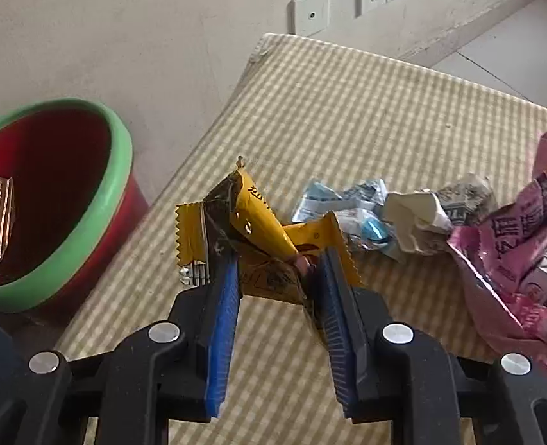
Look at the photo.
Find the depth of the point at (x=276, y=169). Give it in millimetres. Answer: Roughly 341 millimetres
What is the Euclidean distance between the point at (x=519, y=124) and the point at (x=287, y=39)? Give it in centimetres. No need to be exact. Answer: Roughly 29 centimetres
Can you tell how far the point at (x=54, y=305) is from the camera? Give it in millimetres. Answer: Roughly 295 millimetres
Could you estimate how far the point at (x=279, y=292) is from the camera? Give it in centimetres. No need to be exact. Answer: Roughly 12 centimetres
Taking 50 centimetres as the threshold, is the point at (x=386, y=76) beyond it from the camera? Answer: No
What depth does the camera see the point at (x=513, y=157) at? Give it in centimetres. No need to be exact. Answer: Roughly 33 centimetres
